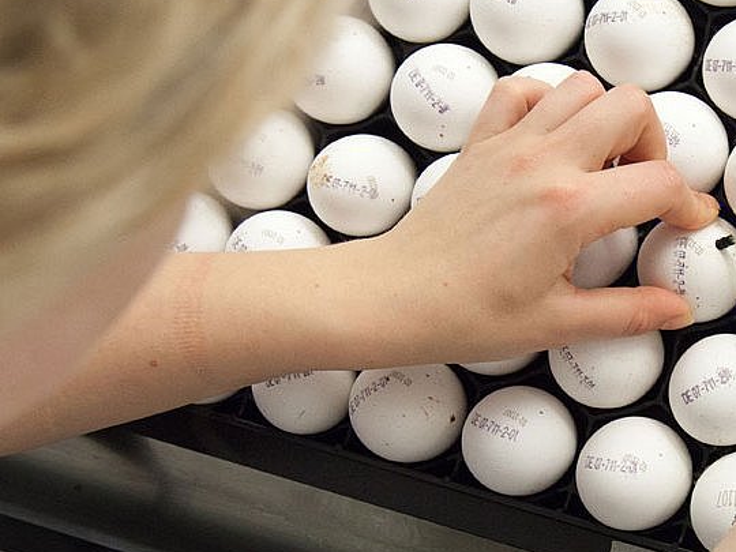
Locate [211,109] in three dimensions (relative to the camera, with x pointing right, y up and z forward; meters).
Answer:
(-0.04, 0.04, 0.41)

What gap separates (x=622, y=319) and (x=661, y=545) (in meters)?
0.11

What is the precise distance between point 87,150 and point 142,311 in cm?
40

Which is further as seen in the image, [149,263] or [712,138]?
[712,138]

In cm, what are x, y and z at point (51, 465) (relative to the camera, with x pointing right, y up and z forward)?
(-18, -11, 90)

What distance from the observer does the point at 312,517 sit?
84 cm

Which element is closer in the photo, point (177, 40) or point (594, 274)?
point (177, 40)

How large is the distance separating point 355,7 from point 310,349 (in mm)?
247

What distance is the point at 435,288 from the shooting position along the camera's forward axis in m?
0.75

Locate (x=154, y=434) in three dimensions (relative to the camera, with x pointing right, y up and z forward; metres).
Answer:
(-0.11, -0.08, 0.84)

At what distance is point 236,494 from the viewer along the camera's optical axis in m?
0.86

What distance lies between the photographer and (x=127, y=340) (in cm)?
78

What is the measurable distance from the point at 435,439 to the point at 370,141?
18 cm

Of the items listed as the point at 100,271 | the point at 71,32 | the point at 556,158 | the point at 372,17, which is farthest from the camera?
the point at 372,17

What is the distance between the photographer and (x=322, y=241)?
2.86ft

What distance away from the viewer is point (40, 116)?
382 mm

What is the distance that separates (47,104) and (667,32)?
517mm

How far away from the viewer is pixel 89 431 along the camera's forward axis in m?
0.83

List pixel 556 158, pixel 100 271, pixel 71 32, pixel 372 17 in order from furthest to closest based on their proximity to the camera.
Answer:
pixel 372 17
pixel 556 158
pixel 100 271
pixel 71 32

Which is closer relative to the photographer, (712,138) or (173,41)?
(173,41)

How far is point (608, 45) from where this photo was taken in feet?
2.75

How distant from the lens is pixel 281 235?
0.86 meters

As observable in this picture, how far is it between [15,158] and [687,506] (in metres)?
0.47
